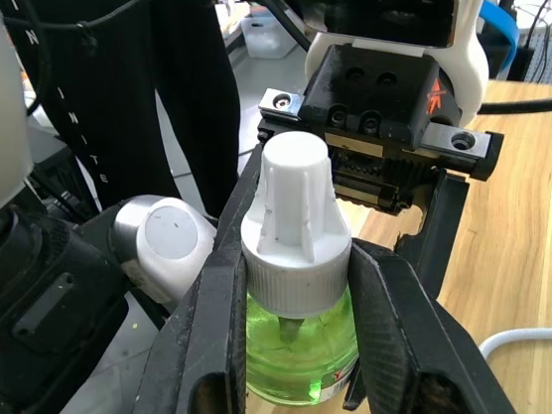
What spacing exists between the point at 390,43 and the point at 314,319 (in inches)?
3.16

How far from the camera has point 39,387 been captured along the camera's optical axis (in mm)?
282

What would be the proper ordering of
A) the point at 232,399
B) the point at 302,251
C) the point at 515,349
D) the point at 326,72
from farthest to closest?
1. the point at 515,349
2. the point at 326,72
3. the point at 302,251
4. the point at 232,399

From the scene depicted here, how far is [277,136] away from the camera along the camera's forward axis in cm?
9.1

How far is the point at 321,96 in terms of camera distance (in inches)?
4.62

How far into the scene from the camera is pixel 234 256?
0.085 m

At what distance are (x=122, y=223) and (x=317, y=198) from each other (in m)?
0.300

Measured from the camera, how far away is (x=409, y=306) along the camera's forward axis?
2.71 inches

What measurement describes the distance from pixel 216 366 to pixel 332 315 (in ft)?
0.159

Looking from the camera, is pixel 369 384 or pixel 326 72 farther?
pixel 326 72

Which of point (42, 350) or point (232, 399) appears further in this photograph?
point (42, 350)

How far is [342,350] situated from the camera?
0.351 ft

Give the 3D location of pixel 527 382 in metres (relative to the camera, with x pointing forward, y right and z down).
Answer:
(0.241, 0.156, 0.109)

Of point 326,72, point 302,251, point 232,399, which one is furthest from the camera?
point 326,72

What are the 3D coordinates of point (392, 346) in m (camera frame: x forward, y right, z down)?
(0.066, 0.020, 0.024)

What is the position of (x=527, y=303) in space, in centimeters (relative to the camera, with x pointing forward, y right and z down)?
(27.6, 17.9, 6.9)

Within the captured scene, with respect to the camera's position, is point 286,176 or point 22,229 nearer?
point 286,176

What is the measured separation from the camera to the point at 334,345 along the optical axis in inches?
4.16

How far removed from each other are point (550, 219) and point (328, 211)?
323mm

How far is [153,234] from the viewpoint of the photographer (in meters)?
0.344

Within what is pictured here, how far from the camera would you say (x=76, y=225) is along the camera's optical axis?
342 millimetres

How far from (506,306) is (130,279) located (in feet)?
1.008

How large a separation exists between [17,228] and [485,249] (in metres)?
0.351
